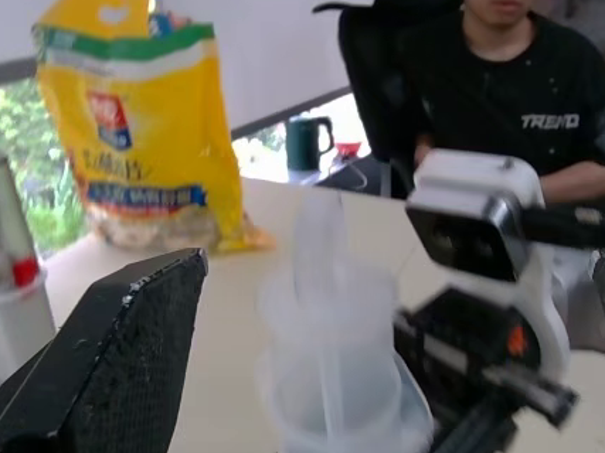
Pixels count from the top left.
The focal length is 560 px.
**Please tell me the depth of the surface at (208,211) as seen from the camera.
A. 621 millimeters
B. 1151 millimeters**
A

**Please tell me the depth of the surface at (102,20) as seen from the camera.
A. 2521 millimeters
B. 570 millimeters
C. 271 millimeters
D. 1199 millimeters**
B

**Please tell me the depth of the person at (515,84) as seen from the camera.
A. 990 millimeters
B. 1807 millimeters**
A

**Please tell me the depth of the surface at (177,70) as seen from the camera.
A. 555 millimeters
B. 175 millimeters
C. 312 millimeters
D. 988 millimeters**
A

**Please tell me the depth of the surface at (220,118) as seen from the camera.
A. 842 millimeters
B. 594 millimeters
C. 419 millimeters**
B

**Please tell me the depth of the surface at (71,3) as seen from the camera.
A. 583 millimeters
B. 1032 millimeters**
A

